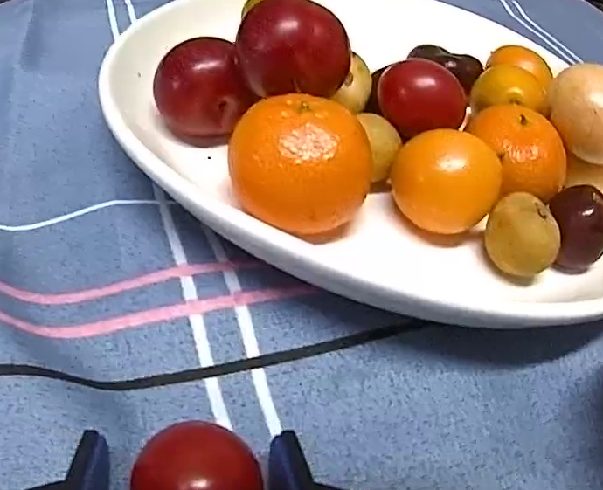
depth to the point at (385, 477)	5.2 in.
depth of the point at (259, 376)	5.8 in.
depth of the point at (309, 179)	6.2 in.
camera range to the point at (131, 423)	5.1 in.
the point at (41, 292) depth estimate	6.0 in.
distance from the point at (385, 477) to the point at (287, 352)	1.8 in.
